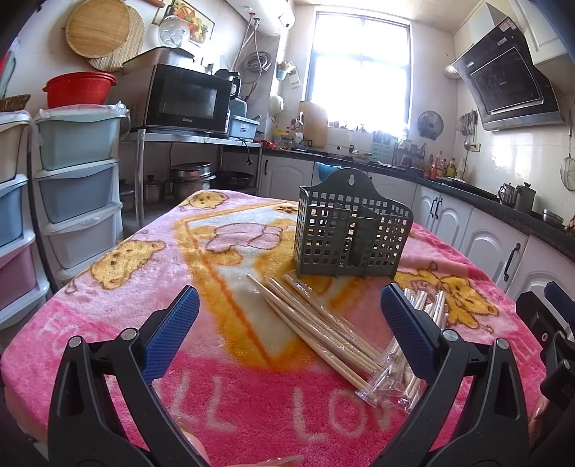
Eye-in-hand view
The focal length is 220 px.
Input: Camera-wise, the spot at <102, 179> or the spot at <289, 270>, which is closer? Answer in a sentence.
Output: Looking at the spot at <102, 179> and the spot at <289, 270>, the camera sits closer to the spot at <289, 270>.
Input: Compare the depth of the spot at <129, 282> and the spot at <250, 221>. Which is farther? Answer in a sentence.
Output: Of the spot at <129, 282> and the spot at <250, 221>, the more remote from the camera is the spot at <250, 221>.
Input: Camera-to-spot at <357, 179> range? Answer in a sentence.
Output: Measured from the camera, the spot at <357, 179> is 0.356 meters away.
